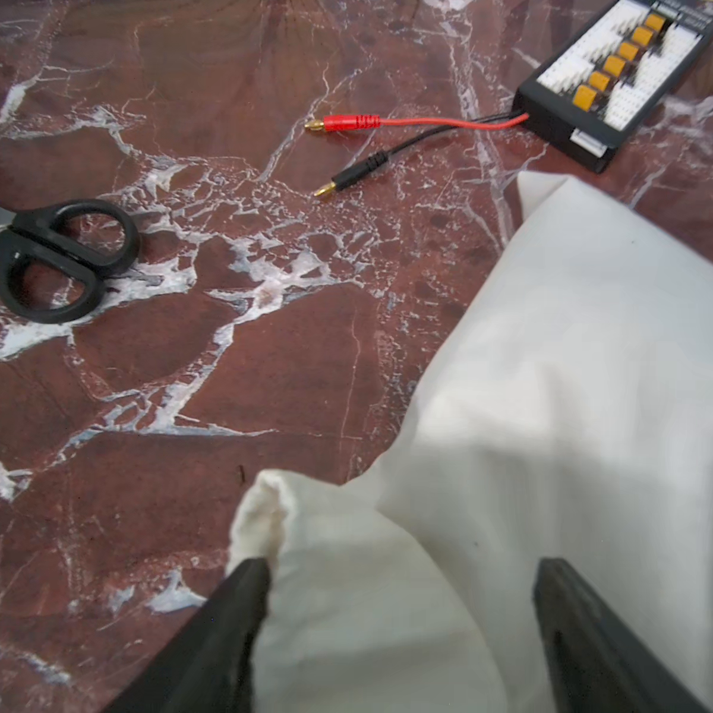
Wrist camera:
How far past the fingertips, in the pointing direction, is the black lead at <360, 170>? [centimeters] A rough figure will do. Leave out the unit. 19
Forward gap along the tool axis between gripper tips and the red lead at <352, 122>? [centimeters] A rough figure will do. Leave out the unit. 21
How far forward of the tool tip is the big bag at <672, 431>, along the tool axis? [centimeters] A rough figure will do. Leave out the unit. 2
